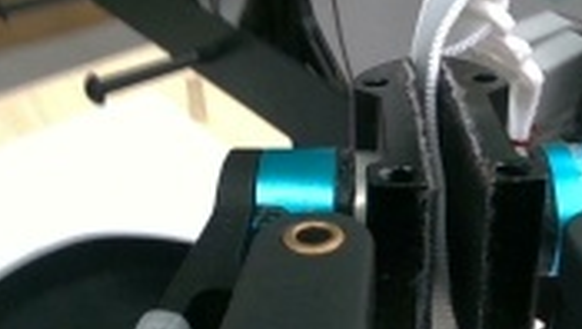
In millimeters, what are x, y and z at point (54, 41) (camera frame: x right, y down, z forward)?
(-600, -318, 1880)

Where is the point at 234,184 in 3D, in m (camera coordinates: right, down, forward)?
(-0.006, 0.002, 0.085)

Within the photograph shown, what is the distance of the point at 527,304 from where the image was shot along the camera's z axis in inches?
3.26

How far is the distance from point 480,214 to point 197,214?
0.358m

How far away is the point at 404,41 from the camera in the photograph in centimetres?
193.1

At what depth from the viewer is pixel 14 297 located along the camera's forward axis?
0.366 m

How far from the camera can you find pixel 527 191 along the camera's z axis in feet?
0.253

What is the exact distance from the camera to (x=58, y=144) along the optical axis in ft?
1.607

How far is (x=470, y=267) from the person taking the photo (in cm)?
8.5

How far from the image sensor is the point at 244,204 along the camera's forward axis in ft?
0.271

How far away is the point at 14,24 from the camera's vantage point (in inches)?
71.30

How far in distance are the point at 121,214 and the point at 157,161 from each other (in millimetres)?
51

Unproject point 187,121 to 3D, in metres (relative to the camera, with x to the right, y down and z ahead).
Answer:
(-0.069, -0.031, 0.503)

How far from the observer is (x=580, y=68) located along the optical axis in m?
1.528
